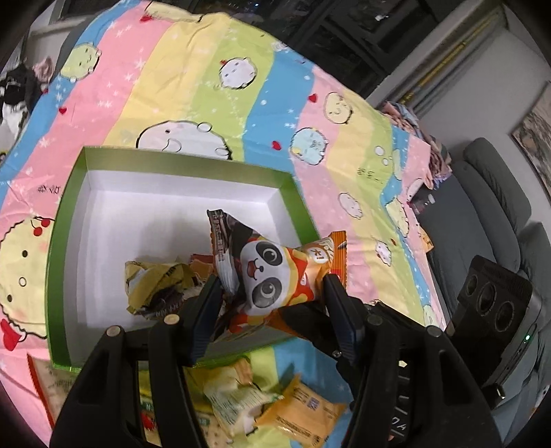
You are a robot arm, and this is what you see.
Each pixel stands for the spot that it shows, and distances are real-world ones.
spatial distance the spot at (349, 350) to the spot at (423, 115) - 63.1 in.
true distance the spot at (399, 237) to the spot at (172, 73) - 27.8 in.
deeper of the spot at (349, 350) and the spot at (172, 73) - The spot at (172, 73).
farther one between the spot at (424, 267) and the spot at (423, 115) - The spot at (423, 115).
